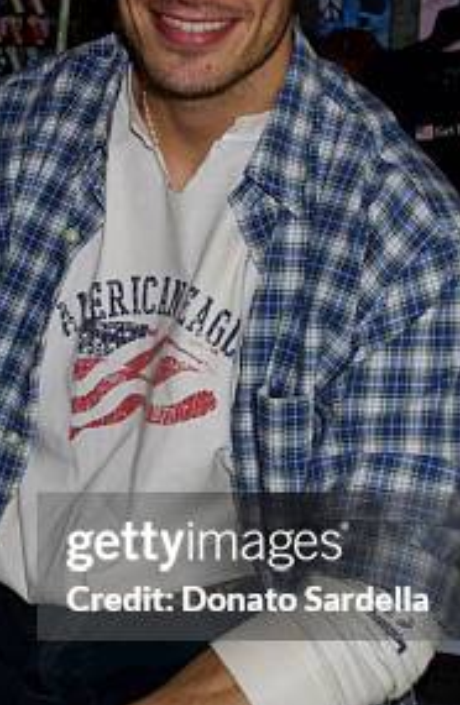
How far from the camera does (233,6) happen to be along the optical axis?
1.99m

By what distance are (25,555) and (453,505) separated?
0.50 meters

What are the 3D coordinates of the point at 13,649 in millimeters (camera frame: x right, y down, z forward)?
(-237, 324, 2012)

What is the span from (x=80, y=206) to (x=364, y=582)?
583mm

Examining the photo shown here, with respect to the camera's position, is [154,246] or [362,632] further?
[154,246]

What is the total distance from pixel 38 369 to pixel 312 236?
0.36m

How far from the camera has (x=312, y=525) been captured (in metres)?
1.88

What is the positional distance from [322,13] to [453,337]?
3.29 metres

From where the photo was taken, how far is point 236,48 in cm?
200

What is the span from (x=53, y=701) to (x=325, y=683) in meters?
0.35

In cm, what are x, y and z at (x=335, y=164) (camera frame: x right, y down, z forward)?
(11, -20, 198)

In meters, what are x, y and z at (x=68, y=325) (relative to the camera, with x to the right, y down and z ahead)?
(-0.18, -0.03, 2.06)

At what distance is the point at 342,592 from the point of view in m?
1.77

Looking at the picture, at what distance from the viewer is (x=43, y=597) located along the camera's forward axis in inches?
79.4

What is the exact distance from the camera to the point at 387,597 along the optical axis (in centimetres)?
178

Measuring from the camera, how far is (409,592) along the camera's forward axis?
179cm

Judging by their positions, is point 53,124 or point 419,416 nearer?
point 419,416

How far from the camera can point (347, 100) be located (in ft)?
6.73

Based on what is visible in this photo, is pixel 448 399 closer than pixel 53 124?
Yes

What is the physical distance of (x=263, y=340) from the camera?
75.8 inches

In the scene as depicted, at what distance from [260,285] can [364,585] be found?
352 millimetres
